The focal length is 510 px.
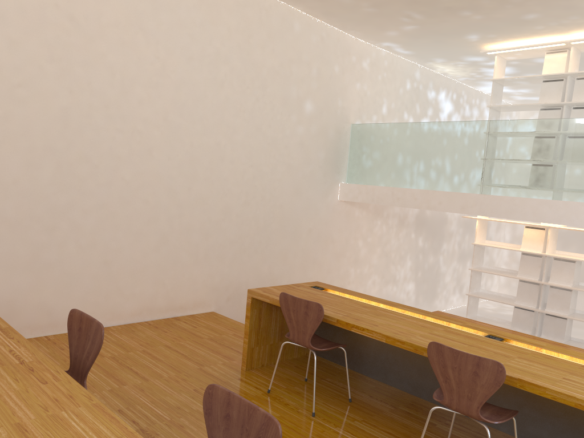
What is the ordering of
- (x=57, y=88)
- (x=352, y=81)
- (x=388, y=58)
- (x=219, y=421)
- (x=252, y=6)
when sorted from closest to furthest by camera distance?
(x=219, y=421), (x=57, y=88), (x=252, y=6), (x=352, y=81), (x=388, y=58)

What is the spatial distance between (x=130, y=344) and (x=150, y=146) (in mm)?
1737

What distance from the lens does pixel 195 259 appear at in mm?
5065

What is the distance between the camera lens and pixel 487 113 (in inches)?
362

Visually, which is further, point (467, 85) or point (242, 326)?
point (467, 85)

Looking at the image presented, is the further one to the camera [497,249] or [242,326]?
[497,249]

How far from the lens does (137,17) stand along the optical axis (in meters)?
4.36

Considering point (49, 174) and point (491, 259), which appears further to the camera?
point (491, 259)

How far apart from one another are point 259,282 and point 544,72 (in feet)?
13.6

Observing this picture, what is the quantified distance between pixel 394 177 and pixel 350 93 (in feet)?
4.14

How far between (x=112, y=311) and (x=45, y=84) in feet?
6.48

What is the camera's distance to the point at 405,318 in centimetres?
325

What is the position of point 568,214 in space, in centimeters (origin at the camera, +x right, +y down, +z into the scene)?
(251, -4, 459)

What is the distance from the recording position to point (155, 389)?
10.8 ft

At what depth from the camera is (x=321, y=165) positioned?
6213 millimetres

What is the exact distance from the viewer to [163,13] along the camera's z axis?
14.8ft

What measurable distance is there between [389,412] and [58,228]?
2.90m

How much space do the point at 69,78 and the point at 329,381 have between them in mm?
3088

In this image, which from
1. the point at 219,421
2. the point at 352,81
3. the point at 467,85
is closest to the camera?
the point at 219,421

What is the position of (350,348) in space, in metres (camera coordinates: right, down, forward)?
(0.46, 1.01, 3.95)

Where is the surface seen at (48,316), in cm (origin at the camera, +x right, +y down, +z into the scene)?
(-198, 80, 412)

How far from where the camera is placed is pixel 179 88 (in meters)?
4.72

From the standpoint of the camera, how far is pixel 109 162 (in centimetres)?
433
